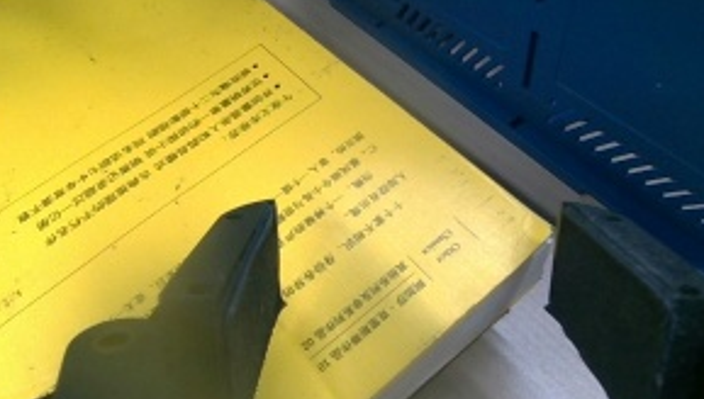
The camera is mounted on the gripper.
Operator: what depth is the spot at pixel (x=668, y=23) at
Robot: 126 millimetres, roughly.
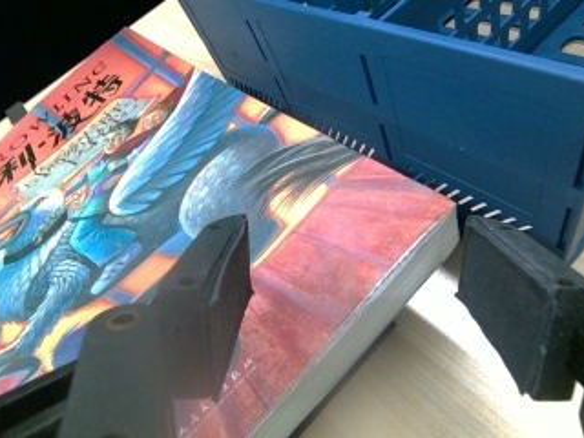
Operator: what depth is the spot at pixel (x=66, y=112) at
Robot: 238 millimetres, roughly.
